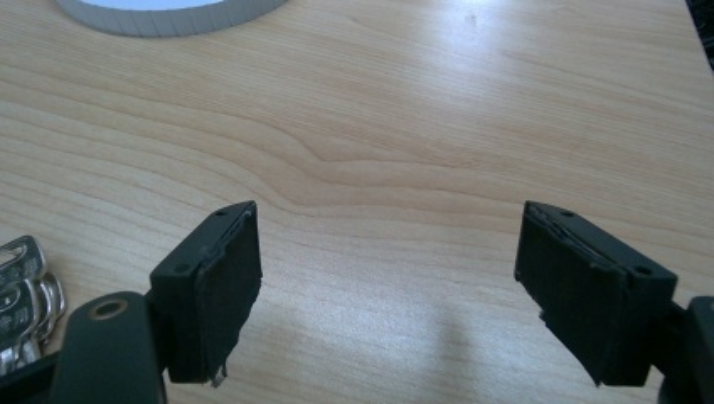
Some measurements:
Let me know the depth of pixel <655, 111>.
I'd say 187 mm.
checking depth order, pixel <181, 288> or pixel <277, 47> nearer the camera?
Pixel <181, 288>, it seems.
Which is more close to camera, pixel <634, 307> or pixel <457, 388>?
Pixel <634, 307> is the nearer one.
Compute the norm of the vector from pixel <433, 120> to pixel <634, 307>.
About 128 mm.
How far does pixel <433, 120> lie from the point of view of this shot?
The camera is 178 mm from pixel <433, 120>.
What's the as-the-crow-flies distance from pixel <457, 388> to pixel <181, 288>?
About 92 mm apart.
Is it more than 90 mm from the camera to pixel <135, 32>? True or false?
True
